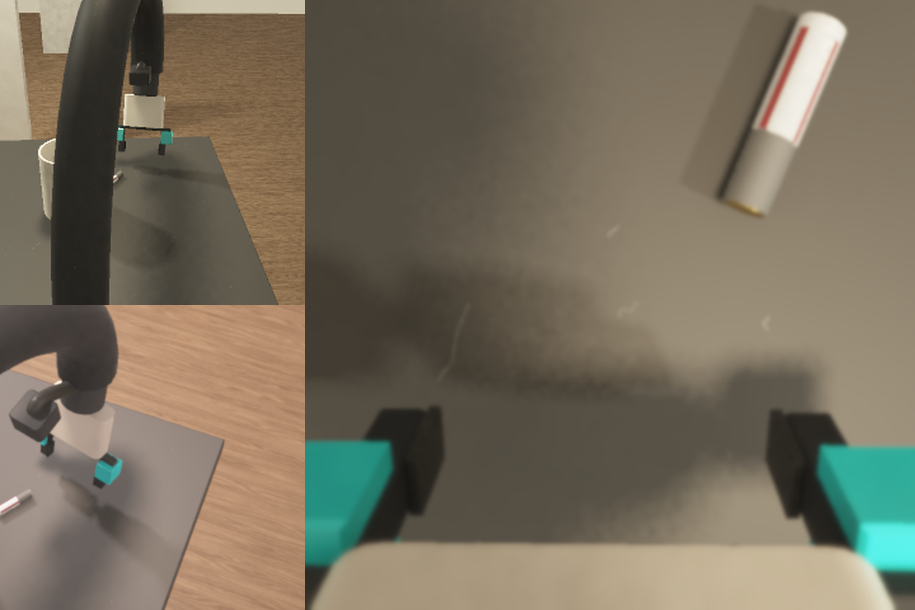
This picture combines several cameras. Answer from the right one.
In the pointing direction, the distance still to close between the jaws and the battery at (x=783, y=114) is 4 cm.
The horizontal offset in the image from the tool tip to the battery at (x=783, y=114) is 4 cm to the right.
